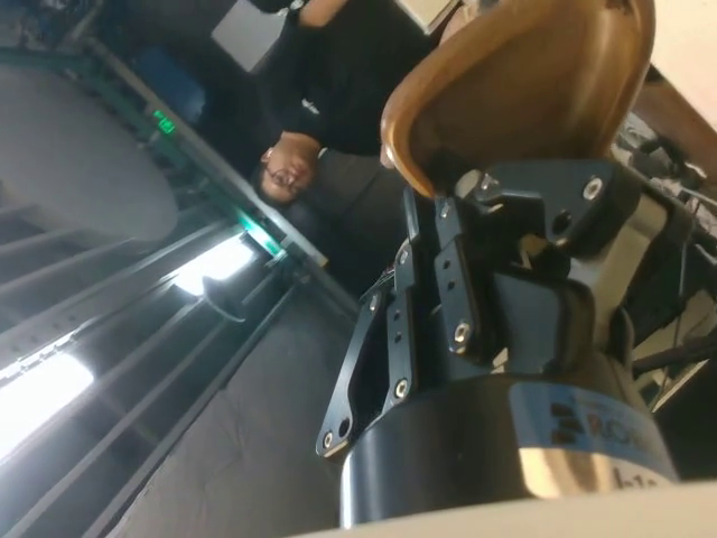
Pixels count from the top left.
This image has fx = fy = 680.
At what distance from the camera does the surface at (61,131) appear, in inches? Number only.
140.9
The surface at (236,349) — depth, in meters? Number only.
3.239
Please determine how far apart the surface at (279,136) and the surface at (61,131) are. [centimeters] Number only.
186.8
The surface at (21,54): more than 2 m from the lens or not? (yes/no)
Yes
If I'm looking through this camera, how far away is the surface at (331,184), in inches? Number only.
174.9
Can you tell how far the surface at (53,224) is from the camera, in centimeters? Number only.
306.5
